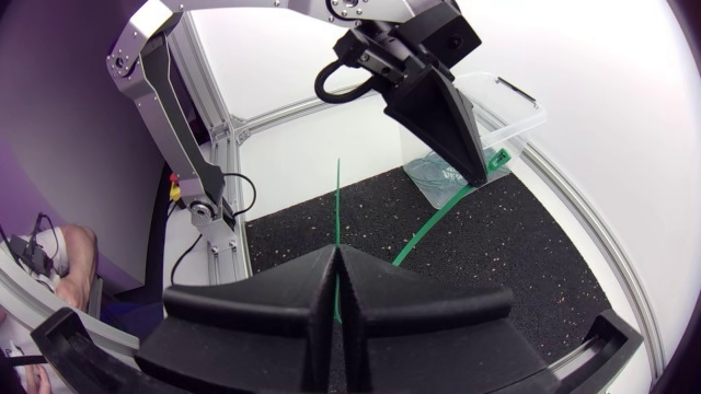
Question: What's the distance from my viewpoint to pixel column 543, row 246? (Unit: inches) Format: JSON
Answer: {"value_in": 13.6}

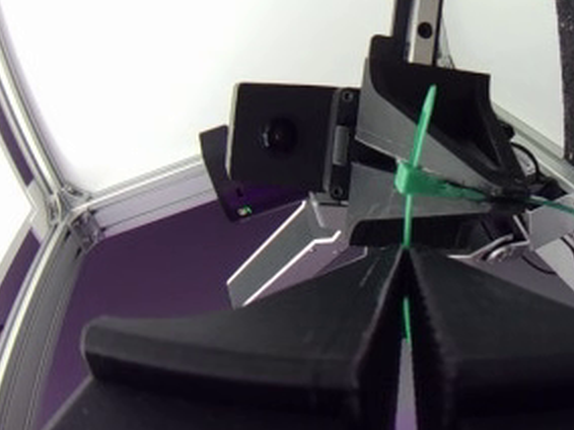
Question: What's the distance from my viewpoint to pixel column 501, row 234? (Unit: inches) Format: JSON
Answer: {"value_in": 17.6}

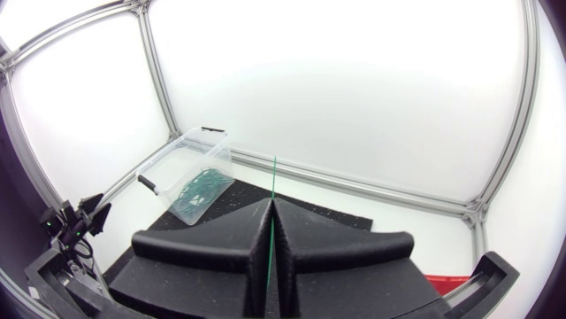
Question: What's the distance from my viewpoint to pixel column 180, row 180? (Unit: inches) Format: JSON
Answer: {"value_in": 17.6}

